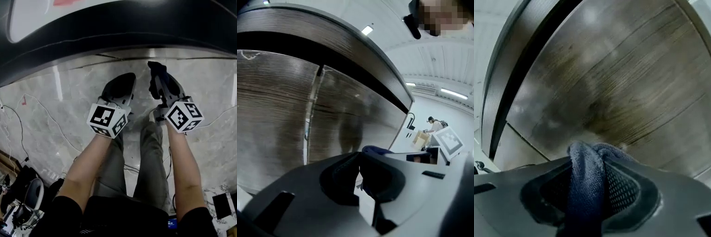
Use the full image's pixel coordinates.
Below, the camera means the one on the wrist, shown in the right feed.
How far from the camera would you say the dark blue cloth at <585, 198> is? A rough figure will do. 0.08 m or so.
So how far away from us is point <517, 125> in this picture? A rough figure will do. Approximately 0.20 m.
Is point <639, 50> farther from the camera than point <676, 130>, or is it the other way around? Farther: point <676, 130>
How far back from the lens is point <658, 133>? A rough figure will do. 0.15 m.
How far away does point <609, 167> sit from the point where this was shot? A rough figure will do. Close to 0.09 m.
